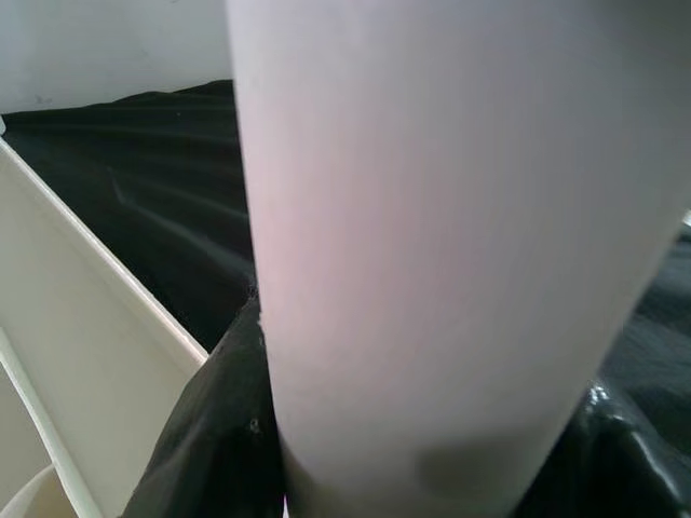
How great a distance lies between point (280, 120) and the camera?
5.1 cm

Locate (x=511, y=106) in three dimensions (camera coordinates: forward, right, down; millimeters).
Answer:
(41, 16, -14)

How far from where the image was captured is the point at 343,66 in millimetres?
44

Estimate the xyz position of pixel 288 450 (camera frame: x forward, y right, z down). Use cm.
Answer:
(6.2, -0.8, 2.8)

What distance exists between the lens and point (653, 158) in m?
0.045

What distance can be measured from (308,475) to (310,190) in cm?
4.0

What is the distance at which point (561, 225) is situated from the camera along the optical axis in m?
0.047

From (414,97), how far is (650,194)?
0.094ft

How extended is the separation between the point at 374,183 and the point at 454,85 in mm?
13

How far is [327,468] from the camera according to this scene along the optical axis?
2.30 inches

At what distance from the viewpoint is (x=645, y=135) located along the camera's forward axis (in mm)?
44

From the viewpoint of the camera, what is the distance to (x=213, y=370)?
0.064m

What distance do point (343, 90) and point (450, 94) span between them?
0.43 inches

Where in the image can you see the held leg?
(454,248)

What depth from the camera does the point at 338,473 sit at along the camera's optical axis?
2.28 inches
